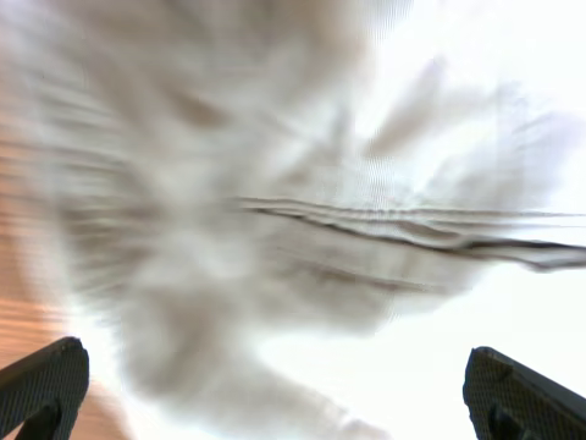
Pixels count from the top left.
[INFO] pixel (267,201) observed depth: 122 millimeters
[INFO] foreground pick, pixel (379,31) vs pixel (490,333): Pixel (379,31)
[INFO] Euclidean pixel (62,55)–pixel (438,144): 102 millimeters
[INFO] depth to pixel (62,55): 102 millimeters
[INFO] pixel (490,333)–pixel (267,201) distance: 95 millimeters
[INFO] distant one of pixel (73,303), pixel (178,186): Pixel (73,303)
